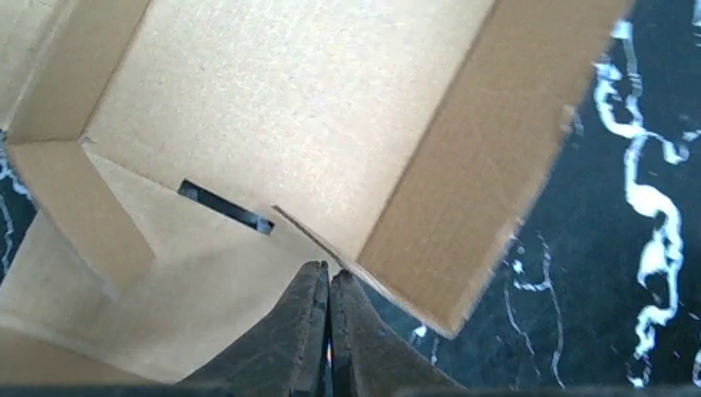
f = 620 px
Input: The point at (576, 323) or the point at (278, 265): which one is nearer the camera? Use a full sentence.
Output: In this photo, of the point at (576, 323) and the point at (278, 265), the one closer to the camera is the point at (278, 265).
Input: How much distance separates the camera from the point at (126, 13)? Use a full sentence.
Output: The distance from the camera to the point at (126, 13) is 5.9 inches.
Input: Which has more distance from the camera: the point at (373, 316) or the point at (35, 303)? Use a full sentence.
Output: Between the point at (35, 303) and the point at (373, 316), the more distant from the lens is the point at (35, 303).
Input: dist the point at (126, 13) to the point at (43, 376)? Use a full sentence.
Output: In the real scene, the point at (126, 13) and the point at (43, 376) are separated by 3.9 inches, point to point.
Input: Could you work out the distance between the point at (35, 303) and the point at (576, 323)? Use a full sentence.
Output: A straight line from the point at (35, 303) to the point at (576, 323) would be 7.9 inches long.
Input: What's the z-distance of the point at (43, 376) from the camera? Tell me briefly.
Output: The depth of the point at (43, 376) is 6.4 inches.
